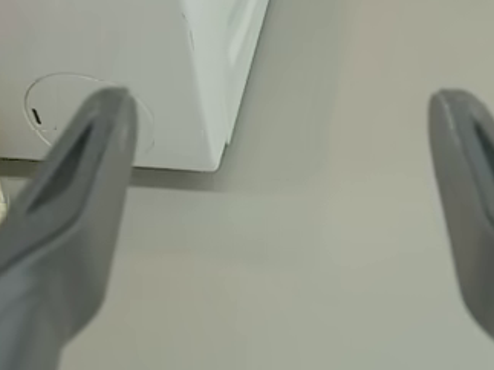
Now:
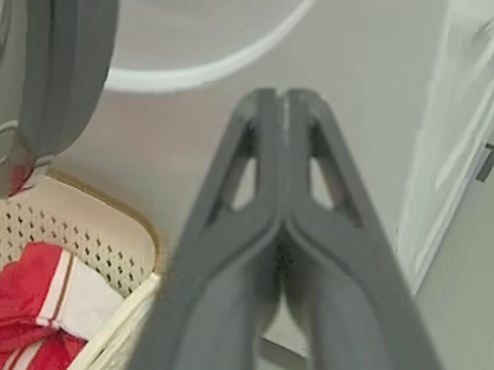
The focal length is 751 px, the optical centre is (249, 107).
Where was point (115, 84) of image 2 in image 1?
out of view
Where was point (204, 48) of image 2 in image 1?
out of view
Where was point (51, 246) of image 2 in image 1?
out of view
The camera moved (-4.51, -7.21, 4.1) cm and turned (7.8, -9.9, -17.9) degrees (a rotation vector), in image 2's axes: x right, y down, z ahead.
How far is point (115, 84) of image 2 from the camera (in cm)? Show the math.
Match in image 1: out of view, so can't triangulate
Depth by eye ≈ 58.0 cm
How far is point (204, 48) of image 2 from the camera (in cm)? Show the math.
Match in image 1: out of view, so can't triangulate
Depth by eye ≈ 54.3 cm
